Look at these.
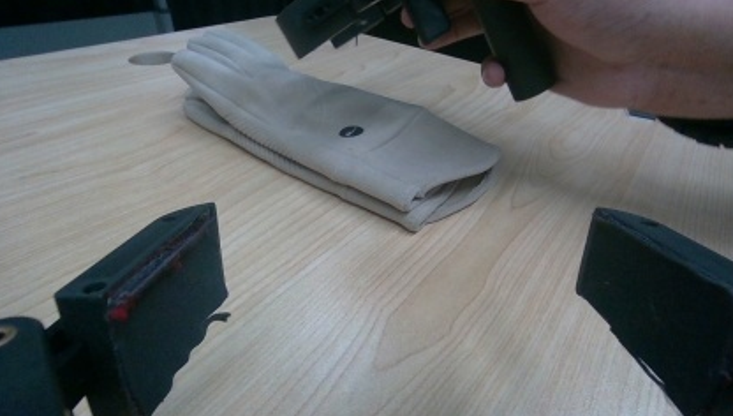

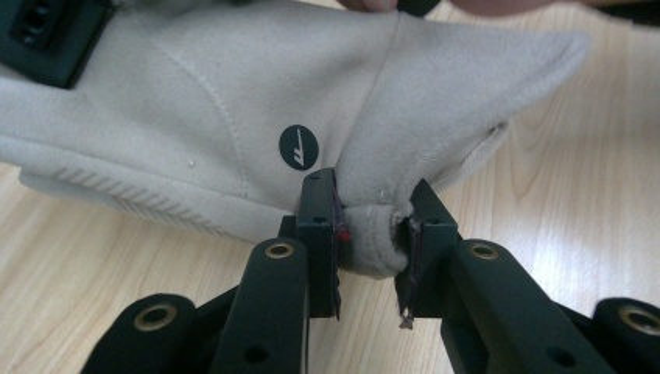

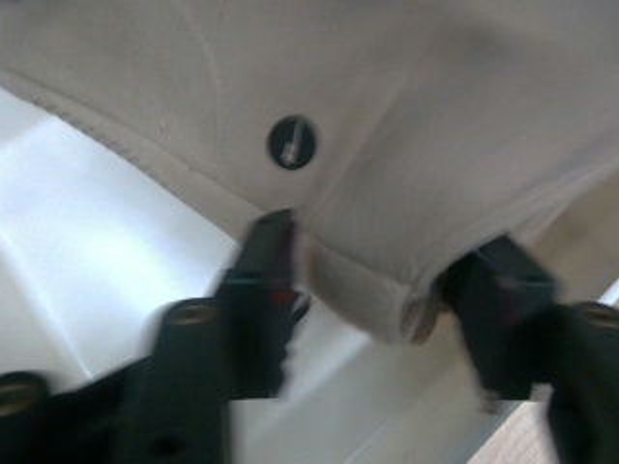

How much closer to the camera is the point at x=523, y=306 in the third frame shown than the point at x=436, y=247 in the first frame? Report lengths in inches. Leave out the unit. 4.7
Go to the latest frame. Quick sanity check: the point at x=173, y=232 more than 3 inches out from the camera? yes
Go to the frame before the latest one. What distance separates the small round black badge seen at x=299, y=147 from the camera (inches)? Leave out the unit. 4.4
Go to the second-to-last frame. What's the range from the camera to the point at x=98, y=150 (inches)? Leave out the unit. 4.3
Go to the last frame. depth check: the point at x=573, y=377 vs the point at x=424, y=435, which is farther point at x=424, y=435
